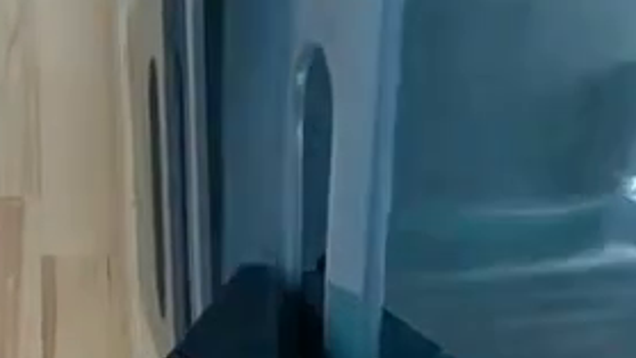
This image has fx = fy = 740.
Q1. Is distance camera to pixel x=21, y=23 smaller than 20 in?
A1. Yes

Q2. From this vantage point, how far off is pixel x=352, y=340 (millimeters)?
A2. 79 mm

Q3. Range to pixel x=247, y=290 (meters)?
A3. 0.094 m

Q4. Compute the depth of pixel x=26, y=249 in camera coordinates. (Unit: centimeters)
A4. 25.1 cm

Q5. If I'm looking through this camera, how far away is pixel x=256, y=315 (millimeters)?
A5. 86 mm

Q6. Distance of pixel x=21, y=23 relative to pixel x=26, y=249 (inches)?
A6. 3.1 in

